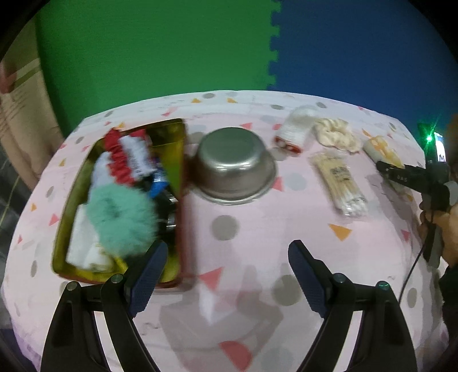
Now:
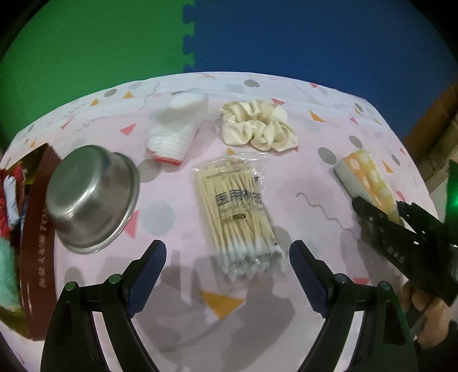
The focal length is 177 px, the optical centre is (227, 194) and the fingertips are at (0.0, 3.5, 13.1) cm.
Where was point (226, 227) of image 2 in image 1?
[341, 184]
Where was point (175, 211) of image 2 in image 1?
[305, 179]
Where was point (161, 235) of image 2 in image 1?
[301, 191]
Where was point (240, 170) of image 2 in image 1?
[338, 158]
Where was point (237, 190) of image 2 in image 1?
[342, 167]
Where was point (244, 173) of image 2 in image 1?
[340, 160]
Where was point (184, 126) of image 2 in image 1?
[306, 128]
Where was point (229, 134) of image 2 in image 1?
[323, 138]
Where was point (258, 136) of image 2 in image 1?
[341, 142]
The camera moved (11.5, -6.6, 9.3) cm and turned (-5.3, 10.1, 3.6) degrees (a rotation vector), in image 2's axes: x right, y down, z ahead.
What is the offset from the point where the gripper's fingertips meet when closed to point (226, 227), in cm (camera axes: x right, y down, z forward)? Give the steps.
Match in image 1: (341, 184)
Lens distortion: too large to triangulate
Depth ≈ 13.2 cm
Right of the camera = (x - centre x) × depth / focal length = (226 - 227) × 13.2 / 177 = -0.1 cm
Down from the camera = (y - centre y) × depth / focal length = (227 - 194) × 13.2 / 177 = 2.5 cm
Offset = (right, down, depth) - fingertips = (-0.1, 2.5, 13.2) - (0.0, 3.5, 13.1) = (-0.1, -1.0, 0.1) cm
If I closed now, would that point be between the fingertips? yes
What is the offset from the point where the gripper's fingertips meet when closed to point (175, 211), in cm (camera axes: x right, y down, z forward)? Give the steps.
Match in image 1: (305, 179)
Lens distortion: too large to triangulate
Depth ≈ 15.7 cm
Right of the camera ≈ -4.8 cm
Down from the camera ≈ 1.6 cm
Offset = (right, down, depth) - fingertips = (-4.8, 1.6, 15.7) - (0.0, 3.5, 13.1) = (-4.8, -1.9, 2.6) cm
If I closed now, would that point be between the fingertips? no
